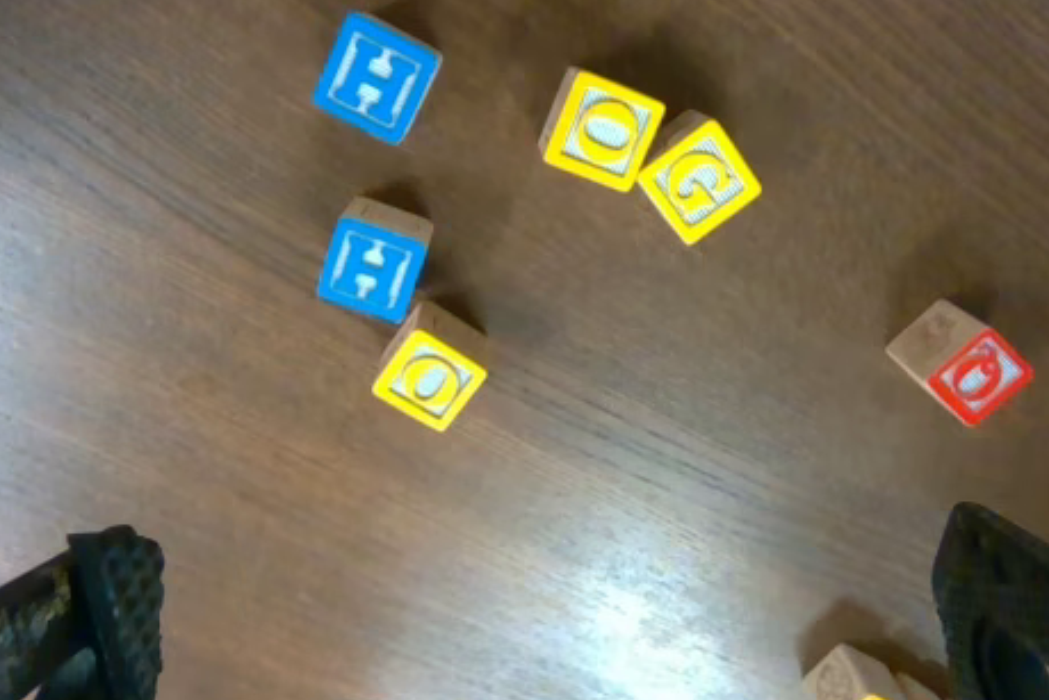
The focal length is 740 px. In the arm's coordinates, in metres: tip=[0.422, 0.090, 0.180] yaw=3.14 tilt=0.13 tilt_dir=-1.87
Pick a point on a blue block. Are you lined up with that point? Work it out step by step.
Blue block: at (375, 256)
Spot straight below the gripper: (504, 227)
Gap right in the picture ≈ -0.043 m
Gap up in the picture ≈ -0.002 m
Picture right, in the arm's axes = (cos(yaw), sin(yaw)) = (cos(3.14), sin(3.14)) = (-1.000, 0.002)
Picture up, in the arm's axes = (-sin(yaw), cos(yaw)) = (-0.002, -1.000)
Move = gap right · picture right + gap up · picture up = -0.043 · (-1.000, 0.002) + (-0.002) · (-0.002, -1.000) = (0.043, 0.002) m
New position = tip + move = (0.422, 0.090) + (0.043, 0.002) = (0.465, 0.092) m
Length of the move = √(0.043² + 0.002²) = 0.043 m
Lined up (within 0.02 m)? 0.043 ≥ 0.02, so no
